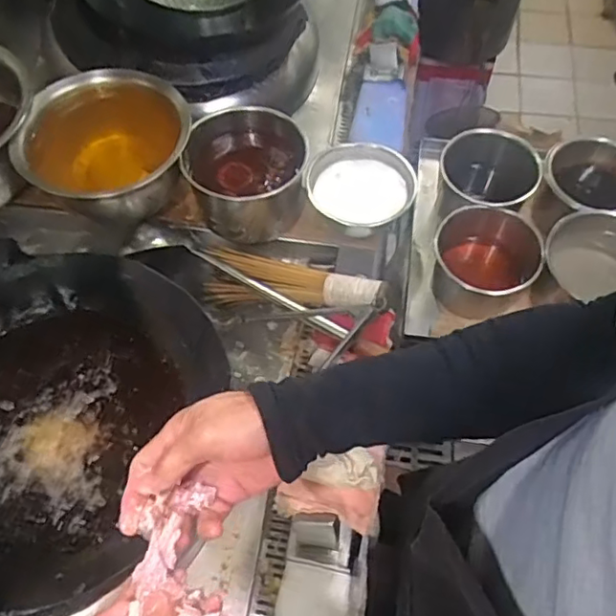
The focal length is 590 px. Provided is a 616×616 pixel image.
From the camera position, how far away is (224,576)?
77.5 cm

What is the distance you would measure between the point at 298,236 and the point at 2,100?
0.564m

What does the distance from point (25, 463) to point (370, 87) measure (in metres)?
0.834

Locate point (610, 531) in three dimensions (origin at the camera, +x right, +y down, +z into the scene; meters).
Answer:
(0.147, 0.108, 0.285)

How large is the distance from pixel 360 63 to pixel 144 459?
98.7 cm

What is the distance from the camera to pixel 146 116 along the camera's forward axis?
95.0 centimetres

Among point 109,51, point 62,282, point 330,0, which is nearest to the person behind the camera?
point 62,282

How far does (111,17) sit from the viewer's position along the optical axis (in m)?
1.078

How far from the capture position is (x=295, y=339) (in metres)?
0.925

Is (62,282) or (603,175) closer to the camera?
(62,282)

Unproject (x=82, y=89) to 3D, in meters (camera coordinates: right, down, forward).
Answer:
(-0.347, -0.336, 0.905)

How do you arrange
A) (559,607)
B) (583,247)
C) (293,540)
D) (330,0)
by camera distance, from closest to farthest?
(559,607) < (293,540) < (583,247) < (330,0)

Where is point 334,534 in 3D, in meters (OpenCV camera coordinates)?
(0.031, 0.270, 0.701)

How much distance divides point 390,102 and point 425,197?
196 millimetres

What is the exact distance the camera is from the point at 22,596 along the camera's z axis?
65.5 cm

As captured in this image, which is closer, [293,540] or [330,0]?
[293,540]

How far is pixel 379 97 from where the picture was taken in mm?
1074

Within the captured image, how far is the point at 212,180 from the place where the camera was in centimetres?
91.9

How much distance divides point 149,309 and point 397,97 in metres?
0.613

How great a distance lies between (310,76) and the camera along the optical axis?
4.061 feet

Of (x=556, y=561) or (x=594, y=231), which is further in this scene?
(x=594, y=231)

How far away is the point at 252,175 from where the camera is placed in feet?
3.017
